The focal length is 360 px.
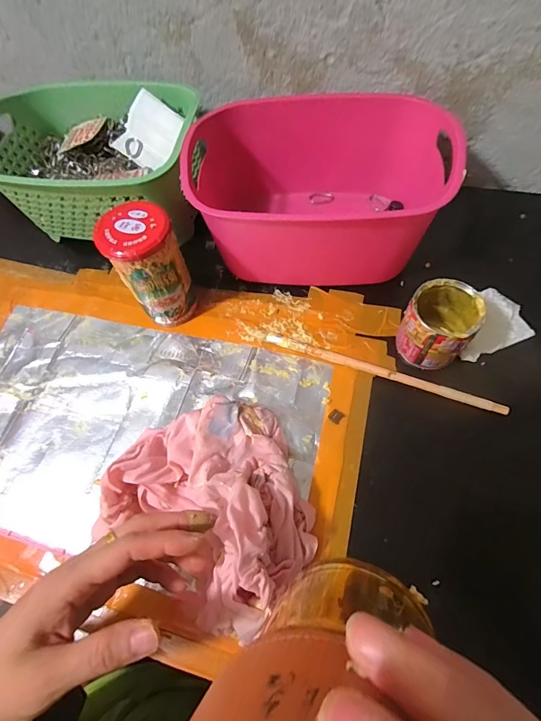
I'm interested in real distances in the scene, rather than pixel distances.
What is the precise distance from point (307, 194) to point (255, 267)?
15.7 cm

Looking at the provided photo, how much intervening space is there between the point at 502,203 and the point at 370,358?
29.8 centimetres

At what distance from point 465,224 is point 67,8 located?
0.56 meters

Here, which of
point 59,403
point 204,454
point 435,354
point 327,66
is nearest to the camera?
point 204,454

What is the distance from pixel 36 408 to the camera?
384 millimetres

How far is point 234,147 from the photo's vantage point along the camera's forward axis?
0.42 m

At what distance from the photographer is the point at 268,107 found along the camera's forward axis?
0.40 m

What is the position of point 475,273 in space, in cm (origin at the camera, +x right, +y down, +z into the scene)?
(24.9, -10.6, 43.7)

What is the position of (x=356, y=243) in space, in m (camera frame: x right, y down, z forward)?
(0.088, -0.119, 0.367)

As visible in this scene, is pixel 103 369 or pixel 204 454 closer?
pixel 204 454

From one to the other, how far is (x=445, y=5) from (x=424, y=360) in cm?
35.7

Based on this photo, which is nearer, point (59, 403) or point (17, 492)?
point (17, 492)

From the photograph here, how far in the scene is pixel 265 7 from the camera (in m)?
0.39

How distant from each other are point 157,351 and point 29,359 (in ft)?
0.49

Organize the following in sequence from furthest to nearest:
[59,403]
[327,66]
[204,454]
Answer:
[327,66] → [59,403] → [204,454]

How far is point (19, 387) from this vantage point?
395 millimetres

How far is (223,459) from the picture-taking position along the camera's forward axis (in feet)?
1.04

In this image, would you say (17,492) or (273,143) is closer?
(17,492)

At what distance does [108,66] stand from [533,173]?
0.59 meters

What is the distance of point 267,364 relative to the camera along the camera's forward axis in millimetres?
385

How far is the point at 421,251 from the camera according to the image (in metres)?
0.44

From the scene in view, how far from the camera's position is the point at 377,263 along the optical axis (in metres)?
0.39

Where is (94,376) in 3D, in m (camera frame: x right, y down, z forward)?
(-0.193, 0.018, 0.395)
